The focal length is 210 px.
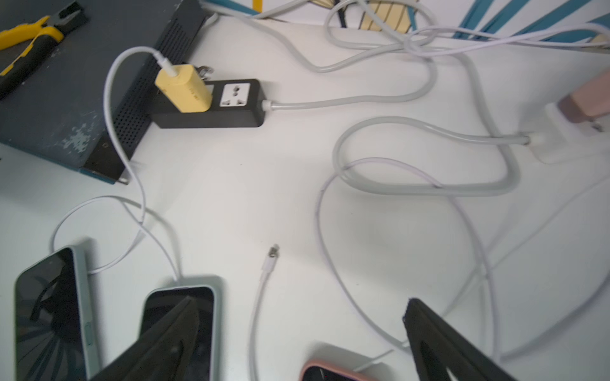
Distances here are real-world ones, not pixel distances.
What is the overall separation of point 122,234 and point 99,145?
0.102m

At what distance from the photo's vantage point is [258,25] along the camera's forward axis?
357 millimetres

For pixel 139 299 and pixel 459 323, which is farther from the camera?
pixel 139 299

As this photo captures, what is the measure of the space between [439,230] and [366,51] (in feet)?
0.804

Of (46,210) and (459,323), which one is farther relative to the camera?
(46,210)

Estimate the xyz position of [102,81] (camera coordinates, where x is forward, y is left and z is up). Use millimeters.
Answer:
(281, 261, 130)

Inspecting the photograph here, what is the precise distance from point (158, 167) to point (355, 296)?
281 millimetres

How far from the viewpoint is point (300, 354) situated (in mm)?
191

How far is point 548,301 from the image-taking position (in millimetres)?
183

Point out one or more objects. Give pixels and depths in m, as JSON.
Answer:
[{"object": "free plug", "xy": [273, 252], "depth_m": 0.222}]

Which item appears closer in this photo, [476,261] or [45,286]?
[476,261]

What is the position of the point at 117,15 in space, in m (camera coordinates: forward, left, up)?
(0.321, 0.276, 0.243)

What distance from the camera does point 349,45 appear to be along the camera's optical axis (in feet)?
1.039

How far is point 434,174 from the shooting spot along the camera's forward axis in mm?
234

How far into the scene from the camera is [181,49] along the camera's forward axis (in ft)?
1.064

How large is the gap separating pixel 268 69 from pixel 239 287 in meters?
0.281

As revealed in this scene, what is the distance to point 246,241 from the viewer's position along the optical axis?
0.768 ft

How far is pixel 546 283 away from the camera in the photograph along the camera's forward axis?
187 millimetres
